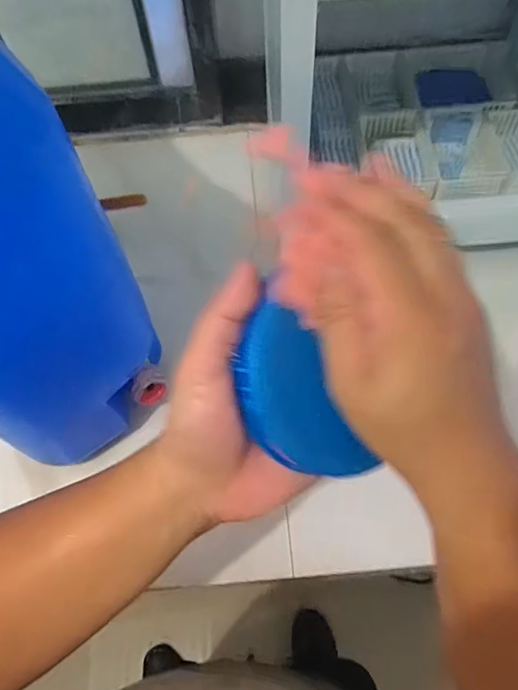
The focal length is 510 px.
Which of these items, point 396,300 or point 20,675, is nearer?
point 396,300

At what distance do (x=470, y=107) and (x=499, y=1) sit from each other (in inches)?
6.63

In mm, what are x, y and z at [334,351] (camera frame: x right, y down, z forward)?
(35, 3, 239)

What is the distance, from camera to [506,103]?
619mm

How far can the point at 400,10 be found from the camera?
65.5 centimetres

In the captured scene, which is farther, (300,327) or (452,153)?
(452,153)

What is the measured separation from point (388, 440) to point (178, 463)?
0.11m

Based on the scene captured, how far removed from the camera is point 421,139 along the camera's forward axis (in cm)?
60.7

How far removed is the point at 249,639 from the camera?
4.682 ft

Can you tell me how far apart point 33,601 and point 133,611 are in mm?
1391

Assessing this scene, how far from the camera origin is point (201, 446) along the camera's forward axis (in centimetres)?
26.4

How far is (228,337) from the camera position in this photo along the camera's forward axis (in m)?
0.26

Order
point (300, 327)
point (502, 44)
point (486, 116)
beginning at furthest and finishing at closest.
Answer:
1. point (502, 44)
2. point (486, 116)
3. point (300, 327)

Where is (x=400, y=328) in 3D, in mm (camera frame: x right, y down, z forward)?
(61, -7, 220)

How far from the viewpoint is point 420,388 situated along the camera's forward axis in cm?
21.9

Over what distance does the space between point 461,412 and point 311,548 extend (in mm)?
311

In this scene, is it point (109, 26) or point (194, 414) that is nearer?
point (194, 414)

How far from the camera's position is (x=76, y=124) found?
0.68 metres

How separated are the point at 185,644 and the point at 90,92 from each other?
141.2 cm

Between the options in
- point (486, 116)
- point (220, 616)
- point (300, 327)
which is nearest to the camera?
point (300, 327)

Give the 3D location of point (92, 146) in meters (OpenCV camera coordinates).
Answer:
(-0.242, -0.289, 0.744)

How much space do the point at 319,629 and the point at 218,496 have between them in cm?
107.3

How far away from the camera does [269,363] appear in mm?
258
